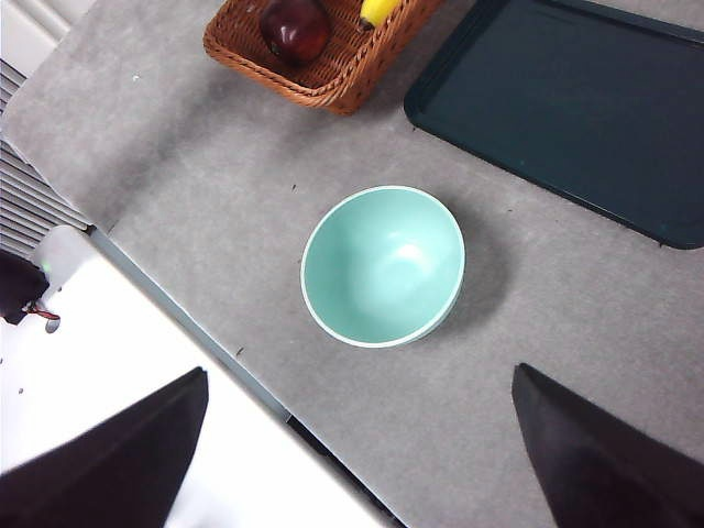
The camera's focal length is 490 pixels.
Swinging the camera to the right, is the black tray at (575, 94) lost from view later or earlier than the middle of the current shot?

later

Where, left or right, would the black tray at (575, 94) be in a left-right mirrored copy of the picture?

left

